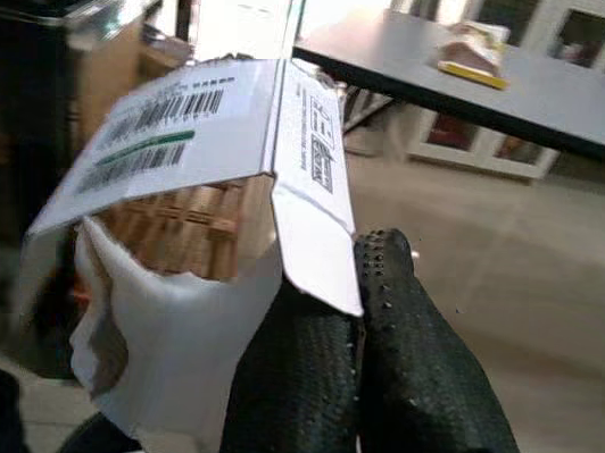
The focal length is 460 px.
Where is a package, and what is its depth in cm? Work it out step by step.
Position in the image: (159, 341)
Opposite edges: (80, 379), (337, 103)
Size in pixels = √((337 − 80)² + (379 − 103)²) = 377 px
Real size ≈ 10.8 cm
Distance from the camera = focal length × real size / size in pixels = 460 × 10.8 / 377 = 13.2 cm
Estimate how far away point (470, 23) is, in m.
0.706
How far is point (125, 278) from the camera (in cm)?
13.7
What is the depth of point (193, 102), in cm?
10.9
